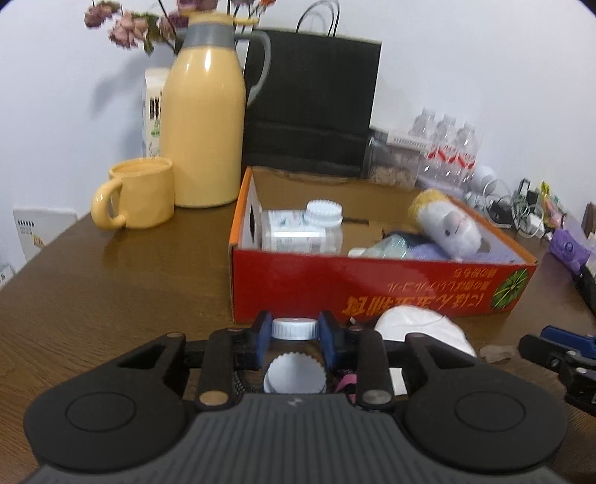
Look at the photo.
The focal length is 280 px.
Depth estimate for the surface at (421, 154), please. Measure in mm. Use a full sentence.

The camera sees the surface at (421, 154) at a depth of 473 millimetres.

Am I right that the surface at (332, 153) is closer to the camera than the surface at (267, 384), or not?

No

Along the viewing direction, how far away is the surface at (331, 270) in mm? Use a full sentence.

The surface at (331, 270) has a depth from the camera of 190 millimetres.

